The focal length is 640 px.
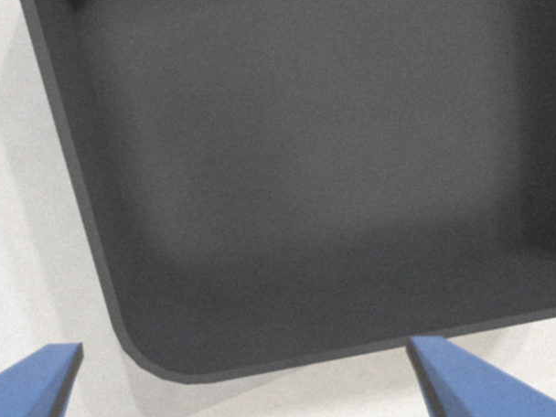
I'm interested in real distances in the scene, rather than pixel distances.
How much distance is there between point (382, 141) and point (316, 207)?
0.143ft

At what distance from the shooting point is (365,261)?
0.320 m

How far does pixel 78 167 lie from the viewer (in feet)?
0.752

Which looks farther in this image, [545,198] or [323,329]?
[545,198]

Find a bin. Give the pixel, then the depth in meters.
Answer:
(339, 162), 0.302 meters

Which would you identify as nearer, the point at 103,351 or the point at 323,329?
the point at 323,329

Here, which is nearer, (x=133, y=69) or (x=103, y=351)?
(x=133, y=69)

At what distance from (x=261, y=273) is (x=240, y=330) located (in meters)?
0.035

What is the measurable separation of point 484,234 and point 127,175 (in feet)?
0.577

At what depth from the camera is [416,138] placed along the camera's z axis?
0.302 metres

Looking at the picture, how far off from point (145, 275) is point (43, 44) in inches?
5.18

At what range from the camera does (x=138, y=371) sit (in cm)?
33.0

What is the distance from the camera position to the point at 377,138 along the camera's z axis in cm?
30.0

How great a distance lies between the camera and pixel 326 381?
344mm

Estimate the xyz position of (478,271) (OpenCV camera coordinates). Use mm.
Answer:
(95, 30, 308)

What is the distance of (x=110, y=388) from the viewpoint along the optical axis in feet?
1.088

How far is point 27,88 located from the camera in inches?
11.00

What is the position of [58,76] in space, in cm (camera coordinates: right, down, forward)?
(-7.8, -4.7, 22.2)
